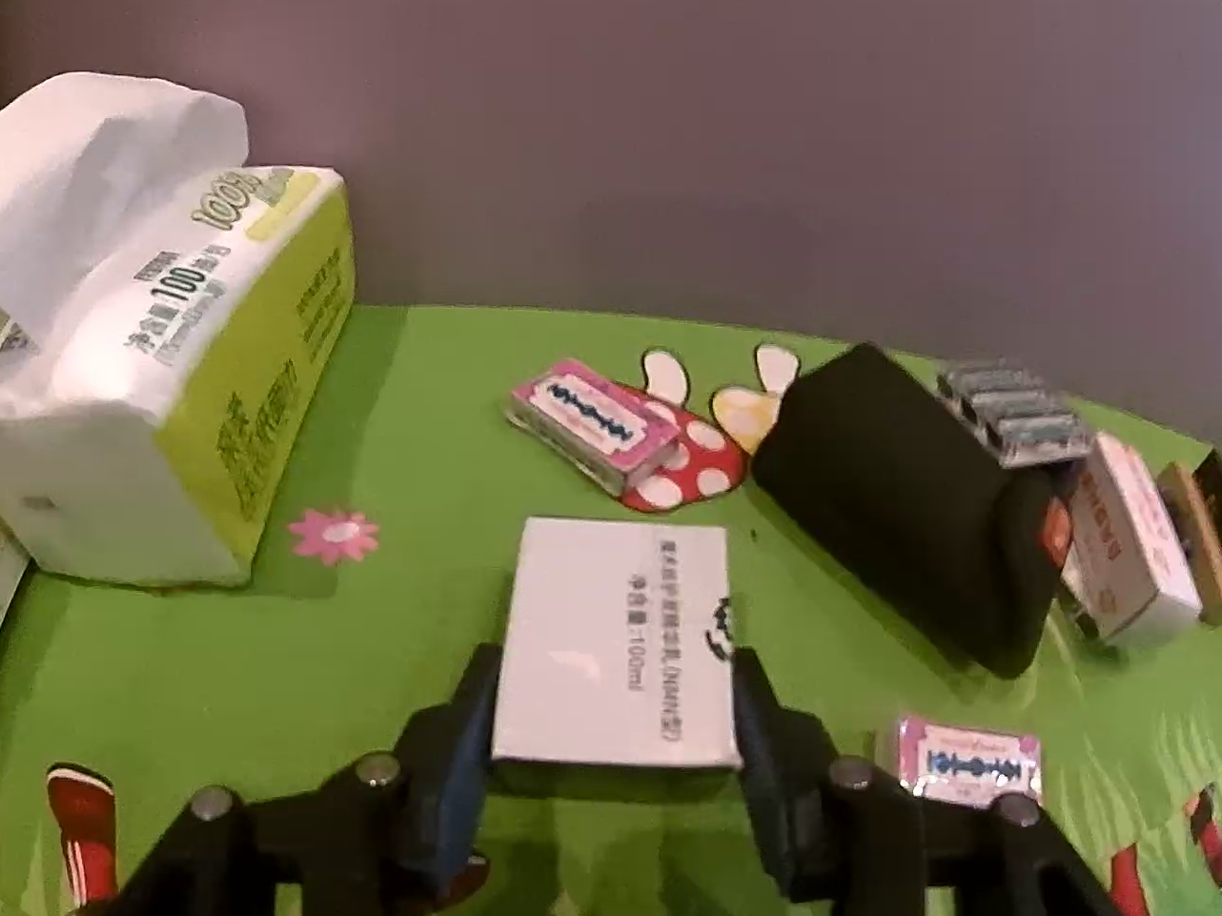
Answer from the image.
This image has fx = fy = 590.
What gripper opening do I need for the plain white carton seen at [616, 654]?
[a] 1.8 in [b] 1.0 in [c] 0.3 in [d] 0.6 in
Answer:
[a] 1.8 in
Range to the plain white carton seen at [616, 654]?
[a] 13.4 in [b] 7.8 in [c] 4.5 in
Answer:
[c] 4.5 in
